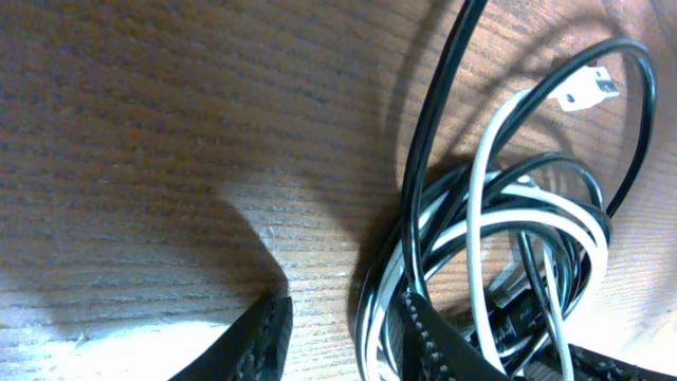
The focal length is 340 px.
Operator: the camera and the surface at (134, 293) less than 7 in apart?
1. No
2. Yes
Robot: 2.
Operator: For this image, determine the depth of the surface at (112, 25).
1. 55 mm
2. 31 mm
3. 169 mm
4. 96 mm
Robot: 1.
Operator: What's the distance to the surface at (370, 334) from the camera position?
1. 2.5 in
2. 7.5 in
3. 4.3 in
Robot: 3.
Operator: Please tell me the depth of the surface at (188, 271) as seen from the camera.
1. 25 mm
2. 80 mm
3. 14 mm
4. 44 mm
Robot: 2.
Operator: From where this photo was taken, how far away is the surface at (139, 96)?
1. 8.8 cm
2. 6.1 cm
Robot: 2.
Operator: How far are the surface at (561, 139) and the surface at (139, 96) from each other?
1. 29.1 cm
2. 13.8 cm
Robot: 2.
